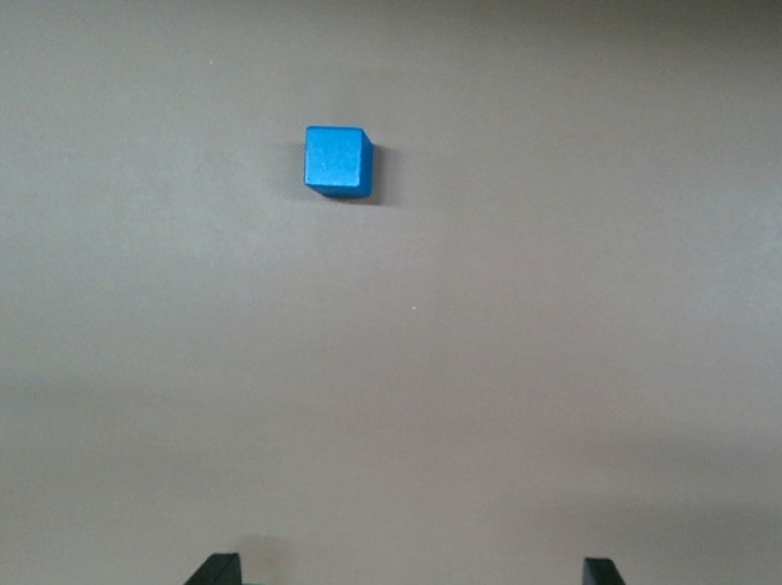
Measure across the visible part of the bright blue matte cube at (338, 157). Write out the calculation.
True span ≈ 5.7 cm
Edge pixels: (337, 197), (340, 128)
Span in the image = √((340 − 337)² + (197 − 128)²) = 69 px
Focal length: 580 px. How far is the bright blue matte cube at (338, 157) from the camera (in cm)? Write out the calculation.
Depth = focal length × true span ÷ span in the image = 580 × 5.7 ÷ 69 = 47.9 cm
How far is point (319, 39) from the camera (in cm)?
52.3
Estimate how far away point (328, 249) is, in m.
0.55
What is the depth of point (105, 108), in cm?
53.8
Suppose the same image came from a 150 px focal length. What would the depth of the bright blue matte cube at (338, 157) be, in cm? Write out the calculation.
Depth = focal length × true span ÷ span in the image = 150 × 5.7 ÷ 69 = 12.4 cm
